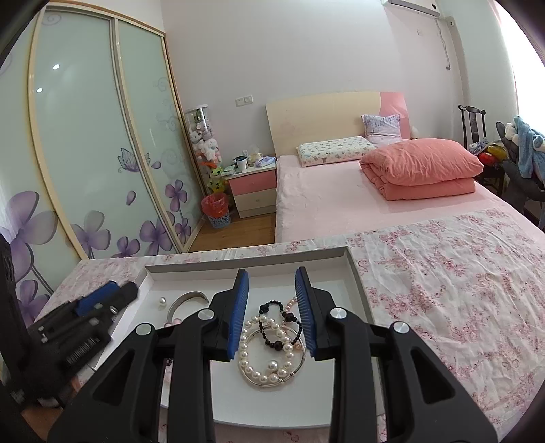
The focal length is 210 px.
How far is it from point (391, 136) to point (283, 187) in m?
1.236

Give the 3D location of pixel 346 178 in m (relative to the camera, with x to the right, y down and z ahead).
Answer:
(0.482, -0.278, 1.283)

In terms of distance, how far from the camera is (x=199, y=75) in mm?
1664

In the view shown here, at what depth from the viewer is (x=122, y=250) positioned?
40.65 inches

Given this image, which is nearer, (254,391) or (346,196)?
(254,391)

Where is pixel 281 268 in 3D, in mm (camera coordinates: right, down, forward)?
(13, 62, 276)

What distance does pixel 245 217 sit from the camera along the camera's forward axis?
6.716 feet

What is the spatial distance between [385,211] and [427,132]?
184.5 centimetres

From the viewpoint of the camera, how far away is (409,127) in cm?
168.2

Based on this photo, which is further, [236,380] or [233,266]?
[233,266]

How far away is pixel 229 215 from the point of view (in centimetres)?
202.9

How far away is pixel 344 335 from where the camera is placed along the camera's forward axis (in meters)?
0.063

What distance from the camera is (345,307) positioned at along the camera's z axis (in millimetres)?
212

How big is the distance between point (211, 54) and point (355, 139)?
1660 millimetres

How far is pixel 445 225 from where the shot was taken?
281 mm

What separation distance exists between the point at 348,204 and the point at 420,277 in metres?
0.837

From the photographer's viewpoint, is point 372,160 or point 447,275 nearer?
point 447,275
